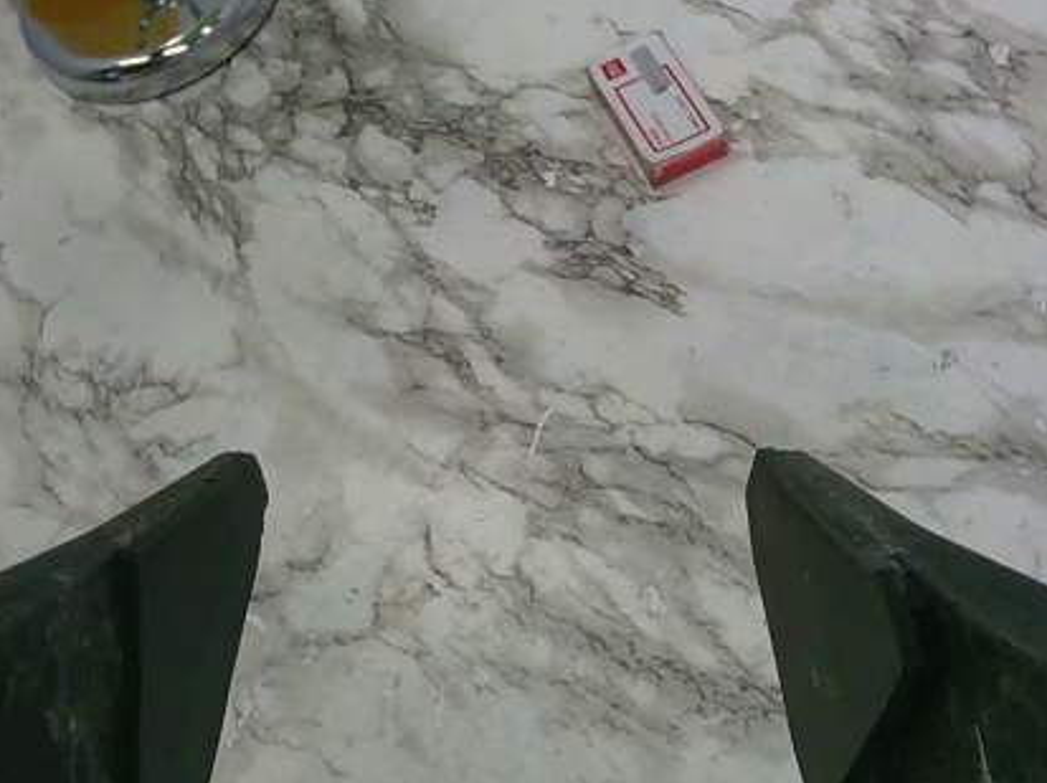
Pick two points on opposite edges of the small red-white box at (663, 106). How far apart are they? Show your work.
Actual size ≈ 3.9 cm
Edges: (622, 132), (697, 85)
Size in pixels = √((697 - 622)² + (132 - 85)²) = 89 px
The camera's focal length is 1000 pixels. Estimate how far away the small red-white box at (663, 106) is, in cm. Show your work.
Distance = focal length × actual size / size in pixels = 1000 × 3.9 / 89 = 43.8 cm
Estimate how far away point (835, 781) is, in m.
0.109
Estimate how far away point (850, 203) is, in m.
0.416
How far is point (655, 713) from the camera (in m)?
0.345
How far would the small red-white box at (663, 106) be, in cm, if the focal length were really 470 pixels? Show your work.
Distance = focal length × actual size / size in pixels = 470 × 3.9 / 89 = 20.6 cm
